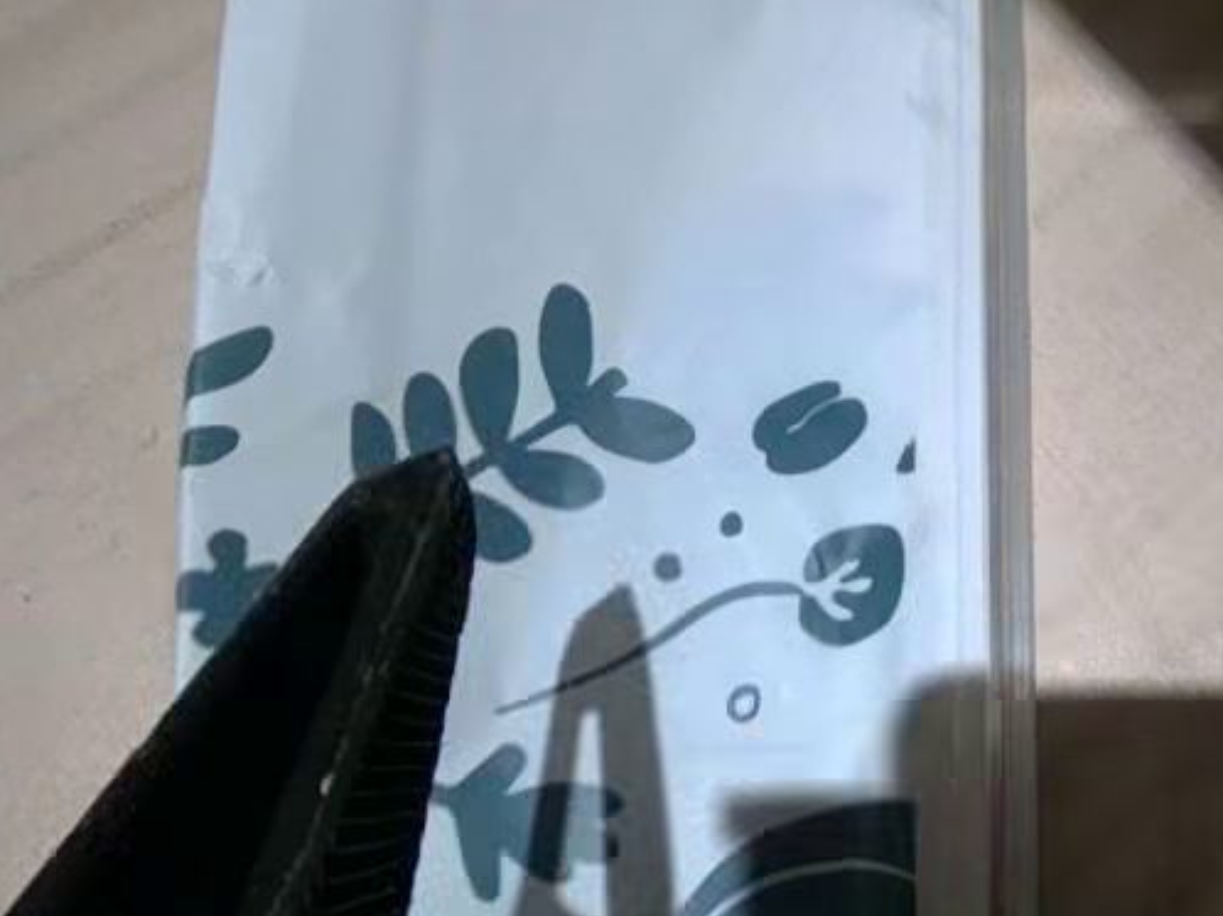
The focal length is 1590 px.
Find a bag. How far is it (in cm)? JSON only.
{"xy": [620, 168], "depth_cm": 20.7}
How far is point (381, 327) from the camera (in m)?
0.207
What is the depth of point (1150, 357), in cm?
19.2
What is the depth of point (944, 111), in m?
0.202
